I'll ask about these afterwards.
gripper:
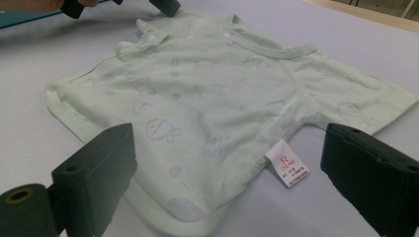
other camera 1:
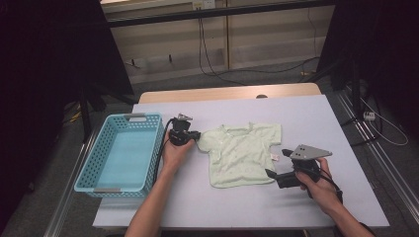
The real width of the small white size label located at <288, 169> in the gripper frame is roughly 1.1 inches.
